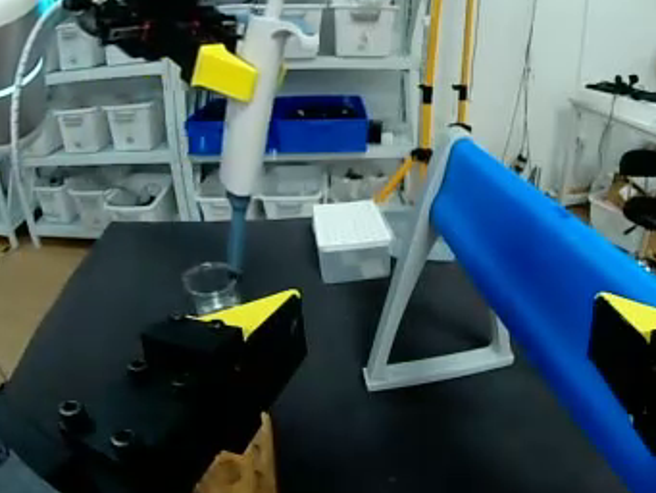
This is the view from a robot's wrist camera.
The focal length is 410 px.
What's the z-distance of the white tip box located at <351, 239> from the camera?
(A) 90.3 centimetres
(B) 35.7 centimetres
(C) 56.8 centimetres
C
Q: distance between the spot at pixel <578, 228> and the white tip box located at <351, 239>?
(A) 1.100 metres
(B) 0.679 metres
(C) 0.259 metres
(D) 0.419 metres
D
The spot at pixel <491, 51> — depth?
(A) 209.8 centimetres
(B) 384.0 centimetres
A
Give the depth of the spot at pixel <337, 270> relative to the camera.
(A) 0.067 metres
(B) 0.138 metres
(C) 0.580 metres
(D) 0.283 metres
C
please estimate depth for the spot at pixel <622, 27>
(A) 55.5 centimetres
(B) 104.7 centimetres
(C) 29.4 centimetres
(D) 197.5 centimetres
D
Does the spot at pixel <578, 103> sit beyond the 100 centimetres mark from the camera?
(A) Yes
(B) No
A
